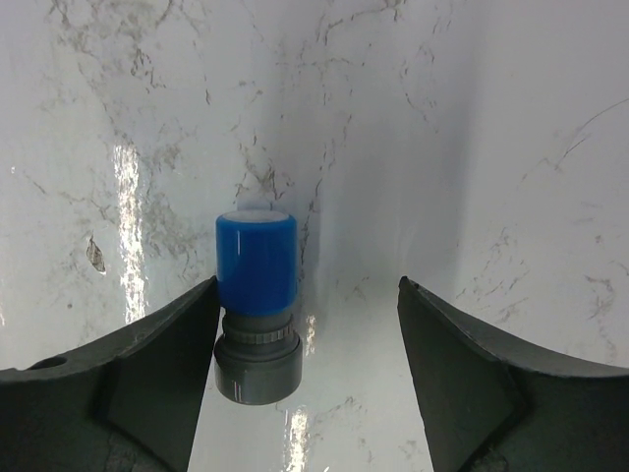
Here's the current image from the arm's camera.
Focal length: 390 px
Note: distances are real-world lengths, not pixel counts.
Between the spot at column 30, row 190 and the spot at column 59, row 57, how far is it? 4.8 centimeters
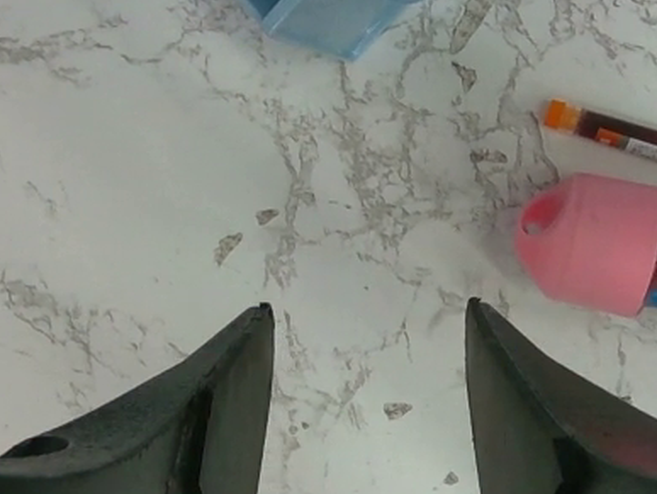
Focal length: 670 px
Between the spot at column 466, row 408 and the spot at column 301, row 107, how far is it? 12.9 centimeters
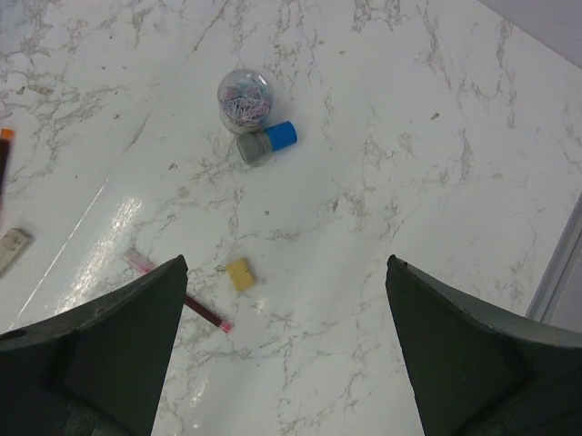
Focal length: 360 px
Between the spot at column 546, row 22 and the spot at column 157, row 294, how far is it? 57.0 centimeters
